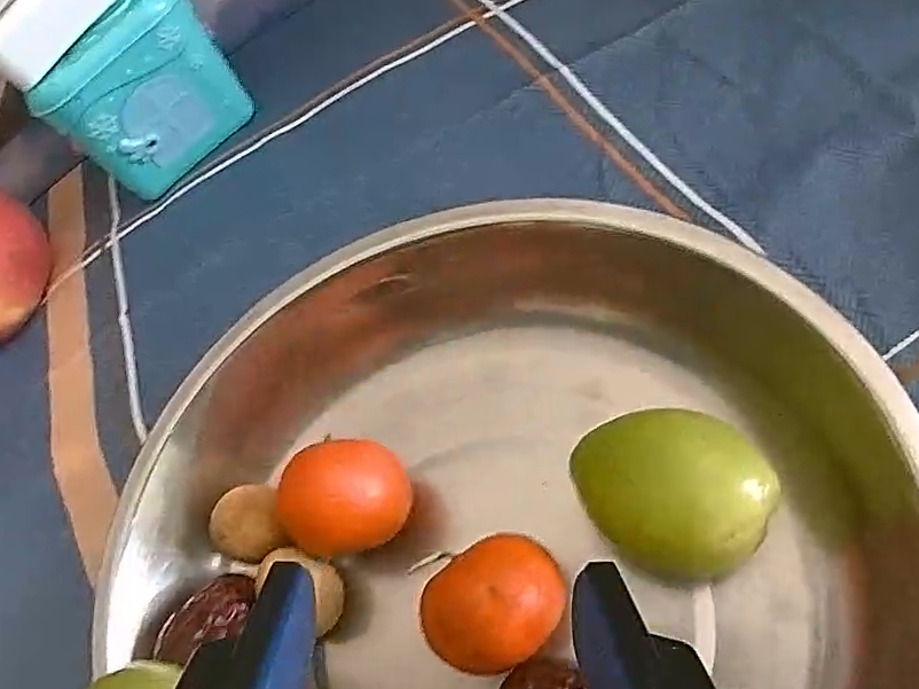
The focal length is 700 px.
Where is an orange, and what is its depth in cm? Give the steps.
Location: (495, 603)
Edge pixels: (459, 555), (529, 656)
Span in the image = √((529 − 459)² + (656 − 555)²) = 123 px
Physical span ≈ 2.9 cm
Distance from the camera = focal length × physical span / span in the image = 700 × 2.9 / 123 = 16.5 cm
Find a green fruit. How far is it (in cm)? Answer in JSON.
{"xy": [680, 490], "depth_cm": 14.9}
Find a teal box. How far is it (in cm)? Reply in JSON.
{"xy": [144, 91], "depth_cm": 25.2}
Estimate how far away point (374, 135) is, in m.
0.262
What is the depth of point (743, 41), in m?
0.228
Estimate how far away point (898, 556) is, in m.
0.135
